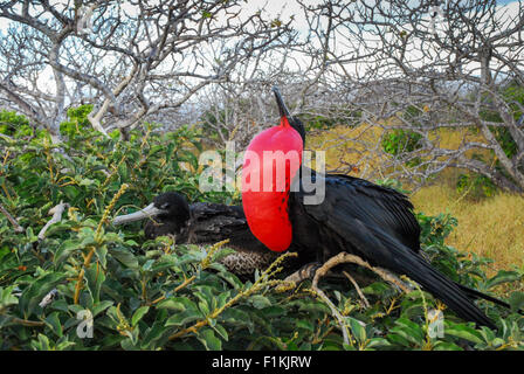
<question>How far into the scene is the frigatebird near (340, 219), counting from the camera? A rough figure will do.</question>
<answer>Roughly 103 cm from the viewpoint.</answer>
